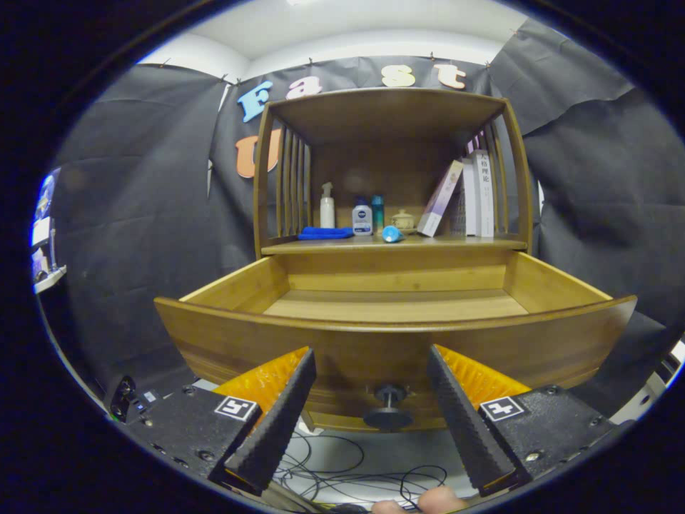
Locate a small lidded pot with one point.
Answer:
[402,220]

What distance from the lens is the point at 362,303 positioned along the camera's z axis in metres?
0.432

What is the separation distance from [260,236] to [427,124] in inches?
21.70

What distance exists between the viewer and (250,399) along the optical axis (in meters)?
0.079

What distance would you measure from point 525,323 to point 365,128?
67.4cm

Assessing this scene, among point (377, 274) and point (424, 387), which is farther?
point (377, 274)

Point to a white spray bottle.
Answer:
(326,208)

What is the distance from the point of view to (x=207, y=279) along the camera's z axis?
1.131m

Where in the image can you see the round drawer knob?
(388, 405)

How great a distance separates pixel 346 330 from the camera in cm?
13.9

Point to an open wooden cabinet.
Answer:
(384, 113)

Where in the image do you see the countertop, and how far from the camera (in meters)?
(454, 243), 0.372 meters

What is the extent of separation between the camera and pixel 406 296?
0.441 m

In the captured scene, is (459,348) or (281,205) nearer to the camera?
(459,348)

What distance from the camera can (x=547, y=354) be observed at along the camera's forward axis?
11.2cm

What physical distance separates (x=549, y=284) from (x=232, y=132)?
161.9 centimetres

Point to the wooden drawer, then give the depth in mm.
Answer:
[234, 342], 165 mm

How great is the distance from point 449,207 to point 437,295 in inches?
15.49

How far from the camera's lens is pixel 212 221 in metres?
1.150

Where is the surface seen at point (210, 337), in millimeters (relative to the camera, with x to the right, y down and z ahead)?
(-125, 82, 172)

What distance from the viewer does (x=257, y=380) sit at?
0.098m

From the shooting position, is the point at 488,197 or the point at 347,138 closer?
the point at 488,197

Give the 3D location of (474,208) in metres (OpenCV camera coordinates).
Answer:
(0.340, -0.148, 0.514)
